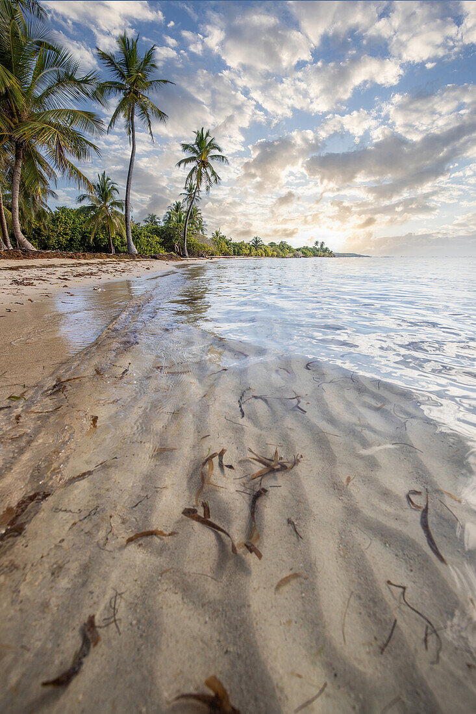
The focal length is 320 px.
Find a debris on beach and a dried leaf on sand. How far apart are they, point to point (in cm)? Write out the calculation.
Debris on beach: at (425, 619), depth: about 37.8 cm
Dried leaf on sand: at (79, 655), depth: about 35.5 cm
Gap in the image plane: about 39.9 cm
Depth gap = 37.8 - 35.5 = 2.3 cm
Straight-line distance = sqrt(gap in the image plane^2 + depth gap^2) = sqrt(39.9^2 + 2.3^2) = 40.0 cm
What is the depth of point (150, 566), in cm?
40.2
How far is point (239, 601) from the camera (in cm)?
38.6
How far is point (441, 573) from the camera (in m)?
0.401
